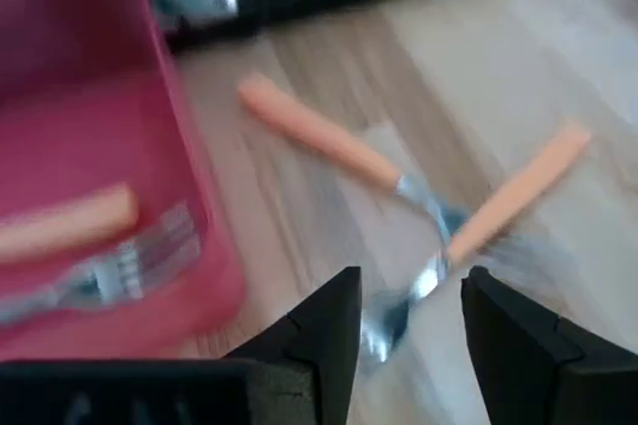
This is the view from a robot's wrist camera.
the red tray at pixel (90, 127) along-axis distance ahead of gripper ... 13 cm.
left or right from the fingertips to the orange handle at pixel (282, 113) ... Left.
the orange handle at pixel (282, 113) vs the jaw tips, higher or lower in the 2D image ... Higher.
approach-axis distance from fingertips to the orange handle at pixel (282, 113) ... 13 cm.
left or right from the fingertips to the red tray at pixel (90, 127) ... Left.
